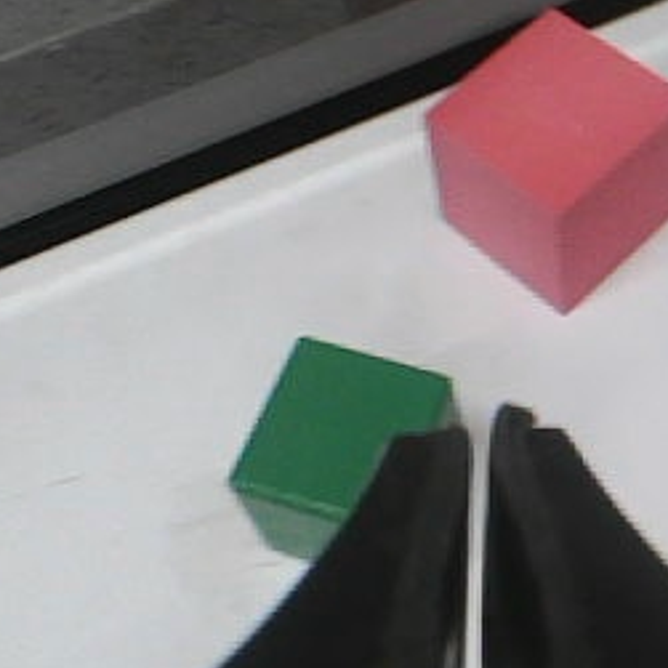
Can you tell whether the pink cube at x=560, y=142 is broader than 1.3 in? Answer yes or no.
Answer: Yes
